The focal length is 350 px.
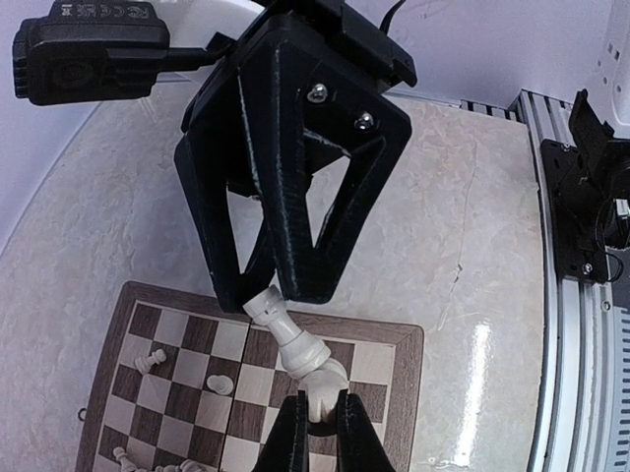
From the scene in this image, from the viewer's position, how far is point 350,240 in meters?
0.109

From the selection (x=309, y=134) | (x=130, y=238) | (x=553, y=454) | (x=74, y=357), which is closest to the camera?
(x=309, y=134)

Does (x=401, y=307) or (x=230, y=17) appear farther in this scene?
(x=401, y=307)

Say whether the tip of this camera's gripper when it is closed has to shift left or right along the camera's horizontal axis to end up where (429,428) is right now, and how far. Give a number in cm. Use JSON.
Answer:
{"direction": "right", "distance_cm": 9.3}

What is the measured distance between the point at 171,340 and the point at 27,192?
0.421m

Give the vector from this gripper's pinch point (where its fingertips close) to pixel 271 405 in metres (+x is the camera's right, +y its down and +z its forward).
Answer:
(-0.036, 0.081, 0.154)

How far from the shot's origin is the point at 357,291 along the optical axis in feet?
1.041

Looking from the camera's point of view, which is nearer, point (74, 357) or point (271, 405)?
point (271, 405)

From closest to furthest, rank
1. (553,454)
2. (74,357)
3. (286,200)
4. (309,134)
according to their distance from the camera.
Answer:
(286,200), (309,134), (553,454), (74,357)

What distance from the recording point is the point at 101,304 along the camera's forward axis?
33.0cm

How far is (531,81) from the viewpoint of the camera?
1.429ft

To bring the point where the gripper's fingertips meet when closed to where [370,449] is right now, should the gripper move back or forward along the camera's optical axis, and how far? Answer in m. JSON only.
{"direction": "back", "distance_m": 0.029}

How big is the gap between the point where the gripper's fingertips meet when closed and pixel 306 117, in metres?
0.090

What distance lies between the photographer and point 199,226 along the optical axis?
126 millimetres

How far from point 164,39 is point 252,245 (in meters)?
0.268

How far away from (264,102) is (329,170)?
29.9 centimetres

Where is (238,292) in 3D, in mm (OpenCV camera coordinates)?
(-29, 21, 126)

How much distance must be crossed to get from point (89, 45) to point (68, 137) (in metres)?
0.583

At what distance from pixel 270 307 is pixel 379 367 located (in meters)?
0.173

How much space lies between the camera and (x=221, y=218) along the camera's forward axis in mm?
125

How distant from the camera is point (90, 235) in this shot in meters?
0.378

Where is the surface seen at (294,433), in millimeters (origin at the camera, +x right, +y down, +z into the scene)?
(-5, 46, 73)

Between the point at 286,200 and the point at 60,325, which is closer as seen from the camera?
the point at 286,200

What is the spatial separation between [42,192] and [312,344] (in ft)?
1.792

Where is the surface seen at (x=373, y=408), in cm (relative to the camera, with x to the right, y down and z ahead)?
(4.4, 13.2, 24.2)

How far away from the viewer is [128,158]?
439 millimetres

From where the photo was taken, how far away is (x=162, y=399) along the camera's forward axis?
0.833 feet
